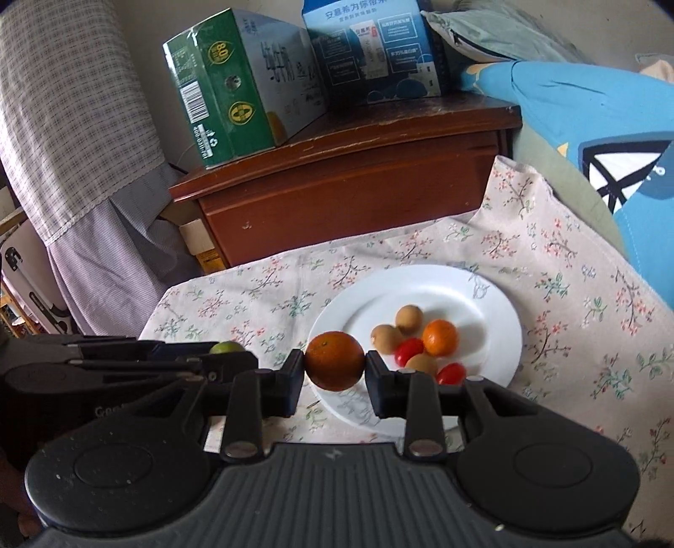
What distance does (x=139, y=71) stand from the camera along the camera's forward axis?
23.06 inches

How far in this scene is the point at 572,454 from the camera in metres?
0.044

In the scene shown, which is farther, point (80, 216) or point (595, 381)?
point (80, 216)

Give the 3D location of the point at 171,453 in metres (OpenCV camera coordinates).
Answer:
(-0.033, 0.034, 0.050)

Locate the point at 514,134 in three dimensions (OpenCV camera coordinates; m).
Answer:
(0.244, -0.202, 0.338)

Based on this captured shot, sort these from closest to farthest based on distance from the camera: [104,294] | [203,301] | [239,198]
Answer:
[239,198] → [203,301] → [104,294]

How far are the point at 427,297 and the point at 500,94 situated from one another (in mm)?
308

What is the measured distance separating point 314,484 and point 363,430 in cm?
20.6

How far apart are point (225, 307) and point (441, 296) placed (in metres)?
0.291

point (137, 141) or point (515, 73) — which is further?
point (137, 141)

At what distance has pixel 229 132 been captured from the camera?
1.153 feet

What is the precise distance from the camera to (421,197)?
40.5 cm

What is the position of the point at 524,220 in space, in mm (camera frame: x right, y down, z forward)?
(242, -81, 340)

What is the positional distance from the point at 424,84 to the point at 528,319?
43.6cm

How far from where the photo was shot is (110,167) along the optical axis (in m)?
0.487

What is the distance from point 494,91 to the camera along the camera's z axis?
34.7cm

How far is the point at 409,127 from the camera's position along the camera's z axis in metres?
0.332

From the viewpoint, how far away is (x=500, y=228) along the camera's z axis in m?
0.378

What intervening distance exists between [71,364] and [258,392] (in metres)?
0.112

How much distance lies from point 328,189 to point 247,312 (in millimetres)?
196

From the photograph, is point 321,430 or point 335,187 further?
point 335,187

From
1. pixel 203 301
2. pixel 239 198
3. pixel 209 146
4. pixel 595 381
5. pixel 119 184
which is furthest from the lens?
pixel 119 184

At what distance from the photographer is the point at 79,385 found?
0.085m
